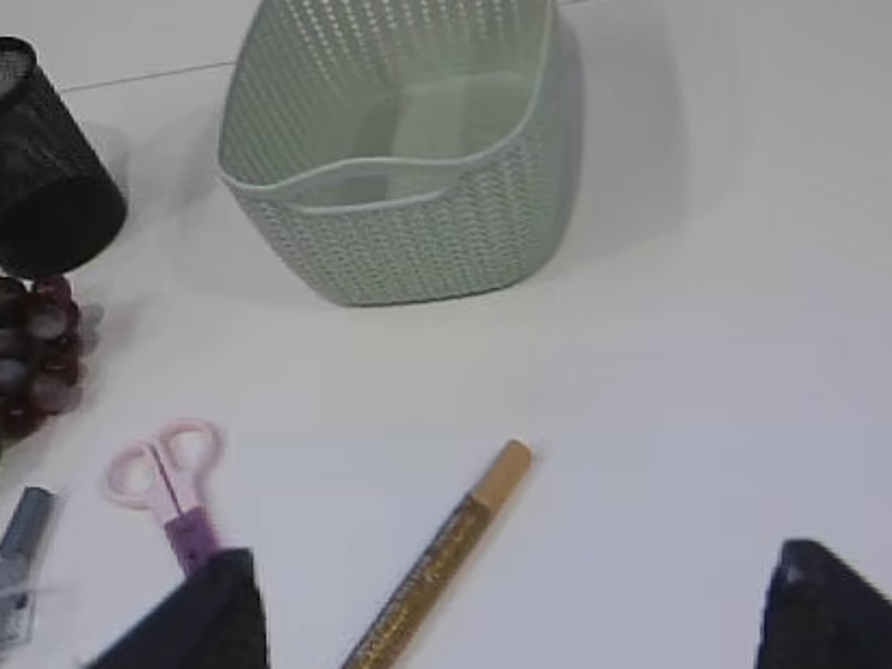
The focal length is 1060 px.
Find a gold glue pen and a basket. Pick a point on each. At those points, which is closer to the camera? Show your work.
Gold glue pen: at (429, 576), depth ≈ 40.5 cm
Basket: at (395, 137), depth ≈ 59.8 cm
Compare the depths: 40.5 < 59.8
Answer: gold glue pen
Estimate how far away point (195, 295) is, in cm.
55.5
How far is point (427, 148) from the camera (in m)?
0.59
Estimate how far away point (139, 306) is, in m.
0.56
